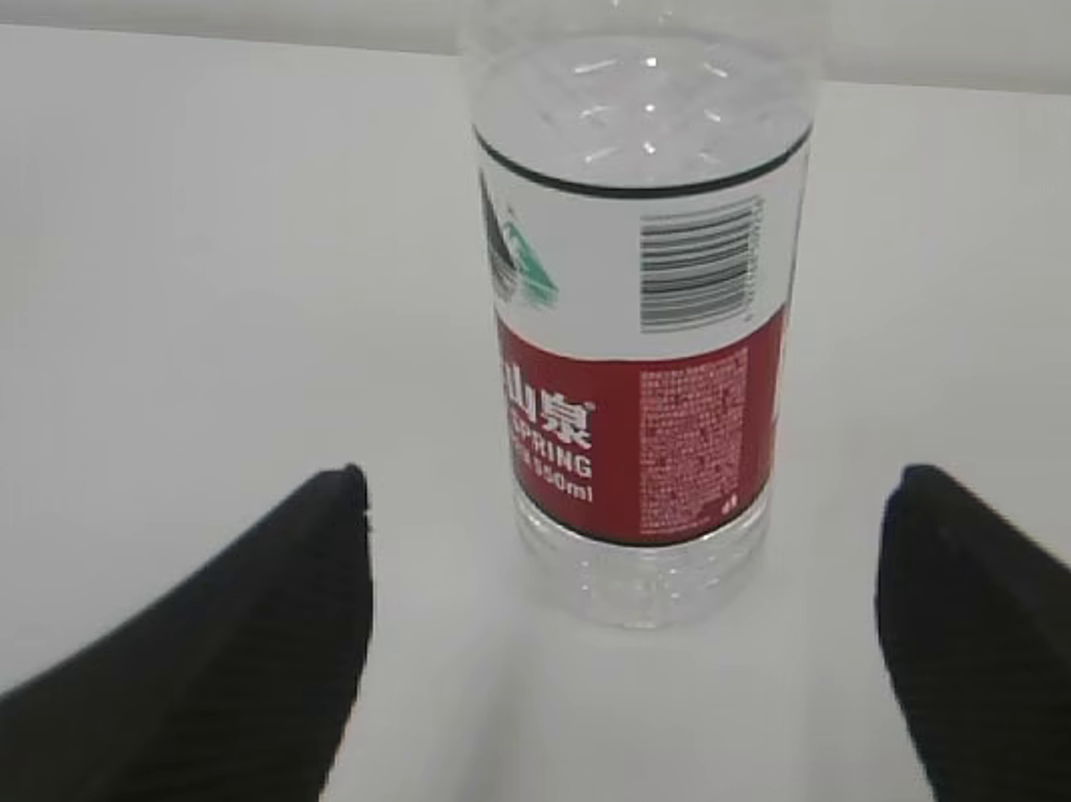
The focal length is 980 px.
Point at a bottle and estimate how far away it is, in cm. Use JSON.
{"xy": [678, 87], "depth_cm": 14.9}
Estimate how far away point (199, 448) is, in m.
0.289
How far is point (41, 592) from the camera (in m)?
0.252
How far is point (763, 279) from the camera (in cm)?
17.3
